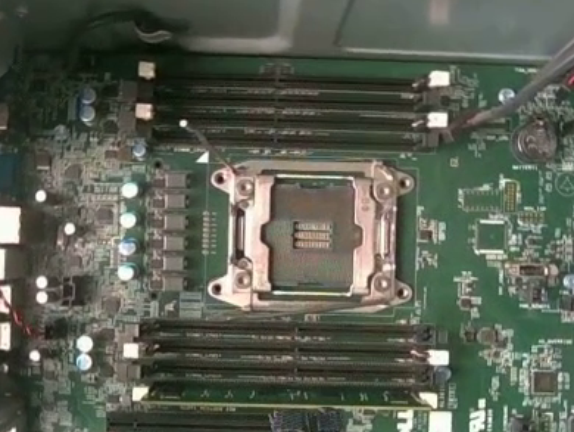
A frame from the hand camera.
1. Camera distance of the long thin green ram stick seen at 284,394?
Around 29.2 cm
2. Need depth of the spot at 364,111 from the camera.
Around 30.0 cm
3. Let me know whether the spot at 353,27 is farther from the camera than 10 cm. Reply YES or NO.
YES
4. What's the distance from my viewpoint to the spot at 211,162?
Around 29.8 cm
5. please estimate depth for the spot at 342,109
Around 30.0 cm
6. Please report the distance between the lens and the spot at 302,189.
Around 29.6 cm
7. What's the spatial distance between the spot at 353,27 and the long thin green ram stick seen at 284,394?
Around 18.1 cm
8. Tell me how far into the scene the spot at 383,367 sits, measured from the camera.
Around 29.2 cm
